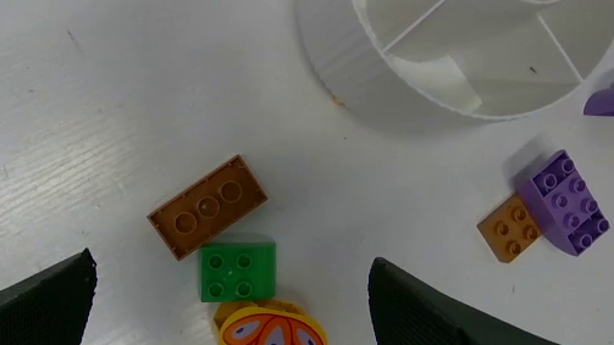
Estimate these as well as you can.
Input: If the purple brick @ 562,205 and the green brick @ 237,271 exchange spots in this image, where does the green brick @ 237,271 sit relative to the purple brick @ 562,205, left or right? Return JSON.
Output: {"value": "right"}
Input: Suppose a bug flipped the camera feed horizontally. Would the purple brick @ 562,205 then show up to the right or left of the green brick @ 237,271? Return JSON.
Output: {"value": "left"}
